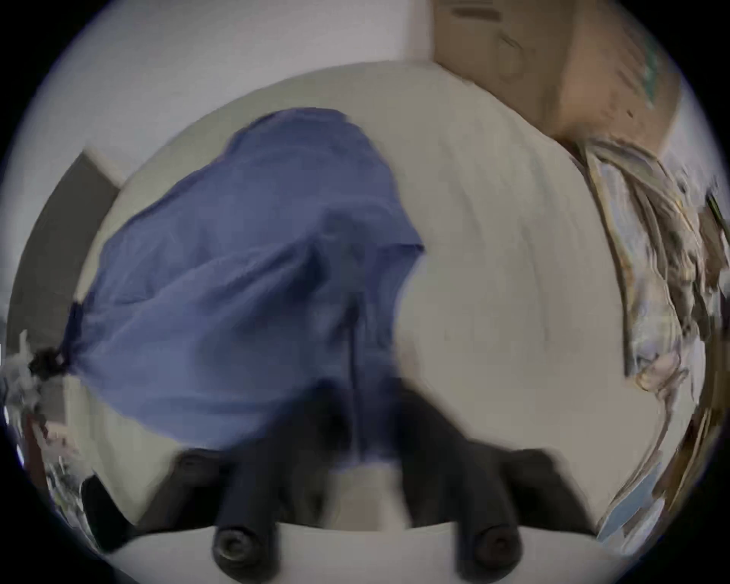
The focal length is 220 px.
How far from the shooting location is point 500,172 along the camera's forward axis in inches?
6.79

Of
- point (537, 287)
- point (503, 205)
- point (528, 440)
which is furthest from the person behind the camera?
point (503, 205)

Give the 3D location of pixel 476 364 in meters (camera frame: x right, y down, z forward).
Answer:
(0.066, 0.043, 0.112)

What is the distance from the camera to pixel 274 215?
0.142 metres

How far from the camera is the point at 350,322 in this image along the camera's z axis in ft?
0.386

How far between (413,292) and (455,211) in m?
0.080

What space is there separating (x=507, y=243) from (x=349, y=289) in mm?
125

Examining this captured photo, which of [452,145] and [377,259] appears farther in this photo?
[452,145]

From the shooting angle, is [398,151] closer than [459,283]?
No

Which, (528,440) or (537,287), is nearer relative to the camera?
(528,440)

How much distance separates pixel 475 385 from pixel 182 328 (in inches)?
7.99

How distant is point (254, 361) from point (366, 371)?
0.223 feet

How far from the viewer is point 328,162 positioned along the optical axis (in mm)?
154

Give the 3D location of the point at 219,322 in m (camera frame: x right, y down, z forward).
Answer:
(-0.097, 0.020, 0.122)

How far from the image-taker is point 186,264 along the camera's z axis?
14.0 centimetres

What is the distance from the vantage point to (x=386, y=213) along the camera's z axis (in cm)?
13.6

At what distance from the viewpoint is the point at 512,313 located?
0.121m

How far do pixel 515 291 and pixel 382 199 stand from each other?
0.113m

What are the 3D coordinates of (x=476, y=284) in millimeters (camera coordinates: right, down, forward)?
(73, -5, 130)

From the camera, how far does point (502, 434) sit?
9.4 centimetres

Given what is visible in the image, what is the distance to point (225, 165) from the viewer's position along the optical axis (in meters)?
0.169

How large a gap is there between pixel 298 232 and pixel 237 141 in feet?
0.562

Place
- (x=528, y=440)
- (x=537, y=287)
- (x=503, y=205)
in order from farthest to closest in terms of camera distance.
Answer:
1. (x=503, y=205)
2. (x=537, y=287)
3. (x=528, y=440)
